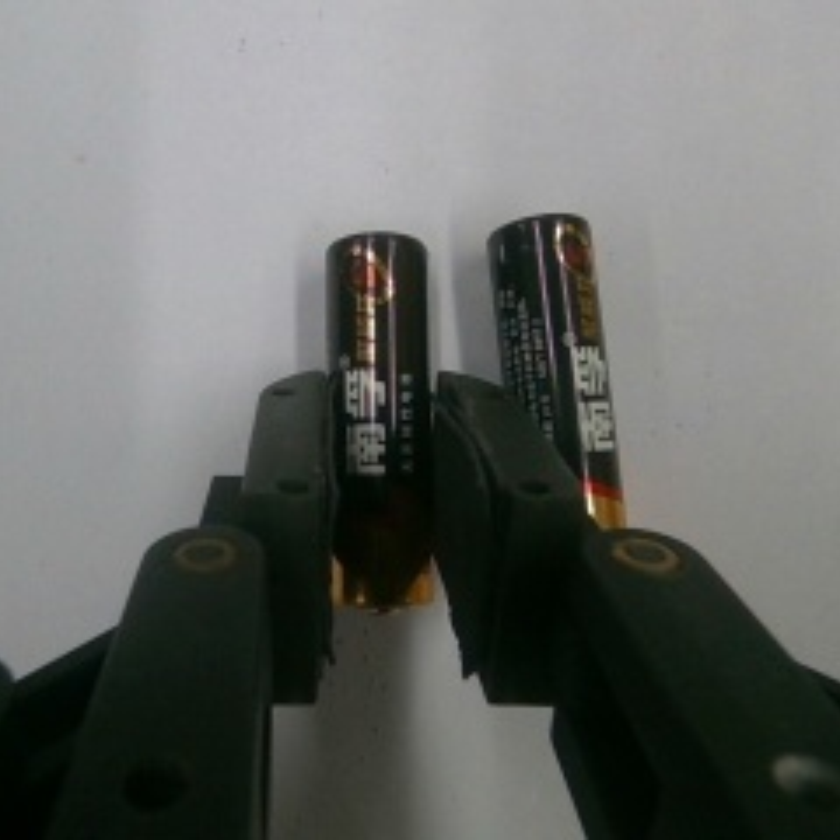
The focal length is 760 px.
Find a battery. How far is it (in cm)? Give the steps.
Pixel: (376, 260)
Edges: (375, 232), (385, 610)
Size in pixels = √((385 − 375)² + (610 − 232)²) = 378 px
Actual size ≈ 4.5 cm
Depth = focal length × actual size / size in pixels = 760 × 4.5 / 378 = 9.0 cm
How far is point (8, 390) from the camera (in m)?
0.112
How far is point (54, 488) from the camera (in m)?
0.111
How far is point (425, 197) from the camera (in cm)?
11.5
